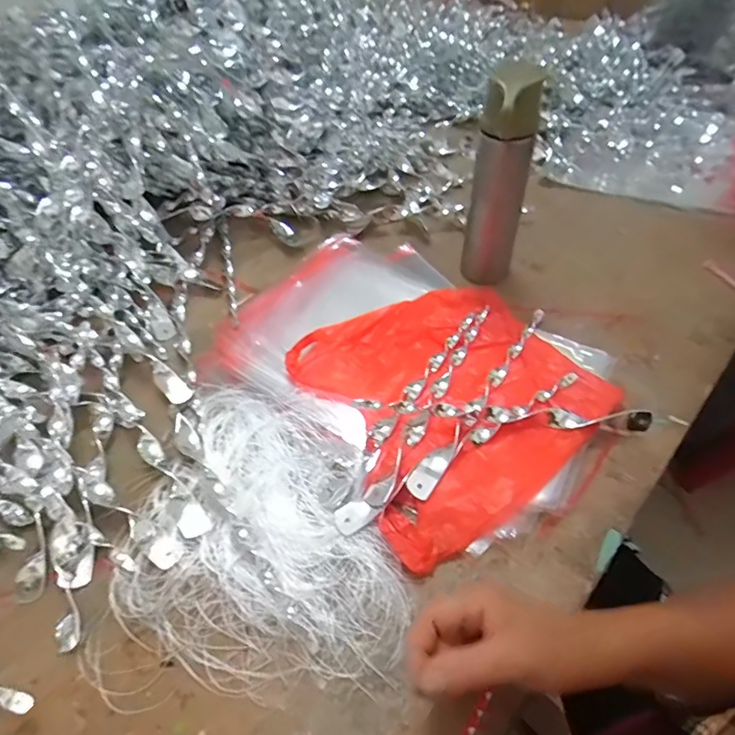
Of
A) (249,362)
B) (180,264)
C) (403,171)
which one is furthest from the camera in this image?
(403,171)

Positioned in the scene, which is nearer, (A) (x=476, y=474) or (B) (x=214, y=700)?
(B) (x=214, y=700)

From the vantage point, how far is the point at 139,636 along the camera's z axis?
1.267 feet

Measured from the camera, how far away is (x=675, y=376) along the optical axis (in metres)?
0.53

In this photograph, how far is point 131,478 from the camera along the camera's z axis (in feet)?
1.61

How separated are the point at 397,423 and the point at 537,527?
0.16m

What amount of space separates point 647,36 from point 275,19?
82.5 cm

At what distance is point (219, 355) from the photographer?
57.6cm

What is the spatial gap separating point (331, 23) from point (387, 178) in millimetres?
260

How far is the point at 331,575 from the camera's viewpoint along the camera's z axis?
0.40m

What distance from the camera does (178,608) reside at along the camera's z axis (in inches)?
15.64

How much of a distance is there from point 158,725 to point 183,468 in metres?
0.21

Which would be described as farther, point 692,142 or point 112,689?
point 692,142

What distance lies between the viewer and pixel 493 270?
0.63 meters

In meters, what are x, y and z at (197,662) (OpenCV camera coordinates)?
(-0.132, 0.229, 0.372)

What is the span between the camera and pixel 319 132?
79.3 cm

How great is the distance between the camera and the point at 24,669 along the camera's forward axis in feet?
1.23

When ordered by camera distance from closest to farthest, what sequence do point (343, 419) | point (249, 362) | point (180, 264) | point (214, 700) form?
point (214, 700)
point (343, 419)
point (249, 362)
point (180, 264)

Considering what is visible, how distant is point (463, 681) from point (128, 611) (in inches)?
11.15

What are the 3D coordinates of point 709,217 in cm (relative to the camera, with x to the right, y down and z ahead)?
(53.0, -23.3, 74.3)

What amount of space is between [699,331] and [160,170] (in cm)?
76.2

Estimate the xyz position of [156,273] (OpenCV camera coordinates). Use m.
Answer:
(-0.297, -0.132, 0.674)

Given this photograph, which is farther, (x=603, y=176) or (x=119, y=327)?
(x=603, y=176)
